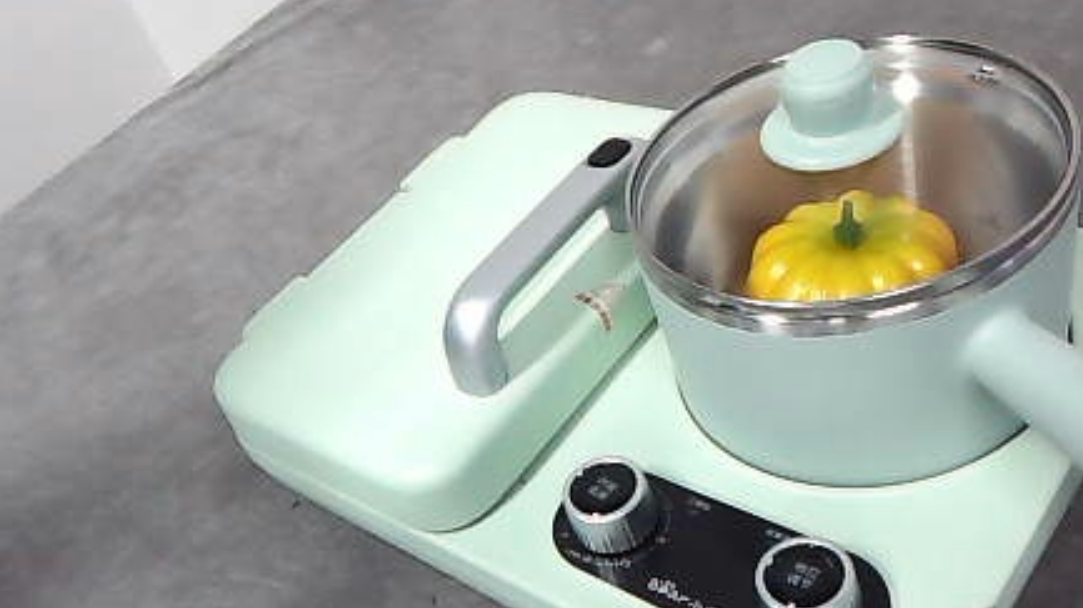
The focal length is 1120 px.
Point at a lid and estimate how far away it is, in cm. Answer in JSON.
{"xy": [949, 126], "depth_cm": 42.5}
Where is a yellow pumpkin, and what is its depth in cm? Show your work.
Location: (866, 241)
Edges: (753, 261), (945, 226)
Size in the image = sqrt((945 - 753)^2 + (261 - 226)^2) = 195 px
Real size: about 7.2 cm
Depth = focal length * real size / size in the image = 1120 * 7.2 / 195 = 41.4 cm
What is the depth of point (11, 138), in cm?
153.5
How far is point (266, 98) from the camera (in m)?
0.92
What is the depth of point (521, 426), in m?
0.46
